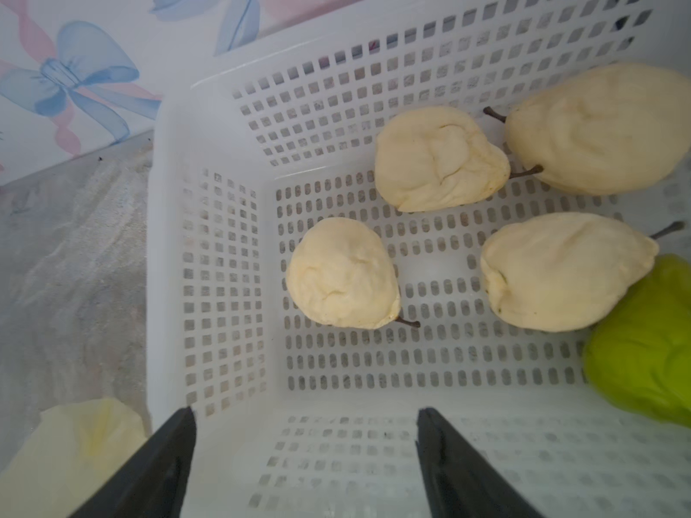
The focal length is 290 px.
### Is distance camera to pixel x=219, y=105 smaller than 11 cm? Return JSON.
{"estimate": false}

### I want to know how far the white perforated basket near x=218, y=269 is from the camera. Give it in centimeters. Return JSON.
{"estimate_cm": 20.6}

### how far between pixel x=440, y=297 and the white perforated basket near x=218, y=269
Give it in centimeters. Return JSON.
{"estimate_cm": 17.4}

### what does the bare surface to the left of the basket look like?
grey, rough, like concrete

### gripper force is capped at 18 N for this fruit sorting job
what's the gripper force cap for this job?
18 N

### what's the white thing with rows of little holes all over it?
a plastic basket

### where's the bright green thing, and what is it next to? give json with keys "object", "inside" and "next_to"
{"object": "bright green thing", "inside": "white basket", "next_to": "pale cream pear"}

